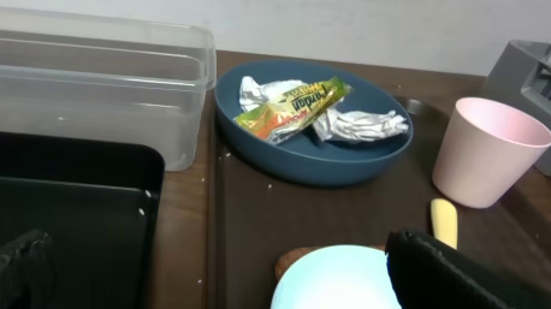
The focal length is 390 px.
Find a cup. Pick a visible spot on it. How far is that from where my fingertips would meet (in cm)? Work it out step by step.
Where the fingertips would meet: at (215, 249), depth ≈ 9.5 cm
Cup: at (498, 140), depth ≈ 31.5 cm
Forward = object depth − fingertip depth = 31.5 − 9.5 = 22.0 cm
Right of the fingertips ≈ 22.8 cm
Down from the fingertips ≈ -1.0 cm
Total distance = √(forward² + right² + down²) = √(22.0² + 22.8² + (-1.0)²) = 31.7 cm
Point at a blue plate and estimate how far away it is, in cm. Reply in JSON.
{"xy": [306, 160], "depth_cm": 33.7}
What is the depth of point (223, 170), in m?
0.369
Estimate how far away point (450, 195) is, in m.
0.367
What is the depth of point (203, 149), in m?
0.393
